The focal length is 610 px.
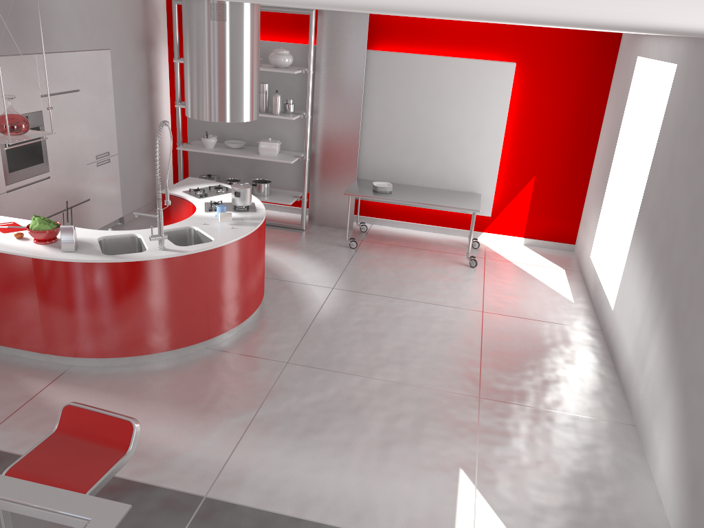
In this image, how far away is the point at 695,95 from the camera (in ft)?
13.6

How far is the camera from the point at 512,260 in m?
7.27

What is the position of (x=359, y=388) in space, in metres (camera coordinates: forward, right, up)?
(4.56, 0.05, -0.93)

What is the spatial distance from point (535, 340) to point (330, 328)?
6.01 ft

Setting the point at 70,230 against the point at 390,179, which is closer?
the point at 70,230

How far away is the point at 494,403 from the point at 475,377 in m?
0.35

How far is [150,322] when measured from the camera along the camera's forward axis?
451 centimetres

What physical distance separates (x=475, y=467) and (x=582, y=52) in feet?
16.8

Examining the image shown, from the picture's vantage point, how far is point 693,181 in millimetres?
3943

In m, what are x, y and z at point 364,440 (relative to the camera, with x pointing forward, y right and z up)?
(4.00, 0.08, -1.16)

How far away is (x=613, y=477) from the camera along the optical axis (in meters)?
3.84

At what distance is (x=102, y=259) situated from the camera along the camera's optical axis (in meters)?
4.23

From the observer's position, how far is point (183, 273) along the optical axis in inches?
178

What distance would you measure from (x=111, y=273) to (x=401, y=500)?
2.48m

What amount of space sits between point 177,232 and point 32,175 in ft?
6.39

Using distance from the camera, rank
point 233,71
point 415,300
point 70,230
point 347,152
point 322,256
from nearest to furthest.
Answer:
1. point 70,230
2. point 233,71
3. point 415,300
4. point 322,256
5. point 347,152

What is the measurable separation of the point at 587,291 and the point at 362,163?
305 centimetres

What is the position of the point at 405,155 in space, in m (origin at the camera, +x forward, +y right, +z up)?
(7.46, 0.65, 1.32)

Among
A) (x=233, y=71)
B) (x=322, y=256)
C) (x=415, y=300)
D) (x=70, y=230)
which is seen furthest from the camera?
(x=322, y=256)

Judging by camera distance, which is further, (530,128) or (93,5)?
(530,128)

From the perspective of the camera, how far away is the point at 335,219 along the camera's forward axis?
7.87m

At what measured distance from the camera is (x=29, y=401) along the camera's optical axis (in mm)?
4130
